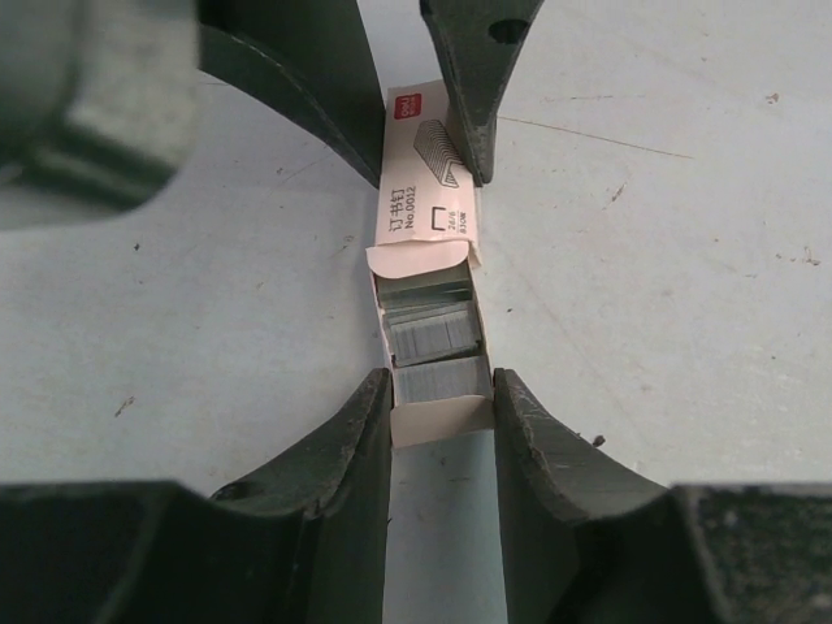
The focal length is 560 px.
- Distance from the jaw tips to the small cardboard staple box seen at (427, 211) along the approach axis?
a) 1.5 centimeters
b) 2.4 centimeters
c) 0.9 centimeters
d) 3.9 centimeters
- d)
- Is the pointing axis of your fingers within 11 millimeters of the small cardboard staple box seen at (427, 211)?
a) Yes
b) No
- b)
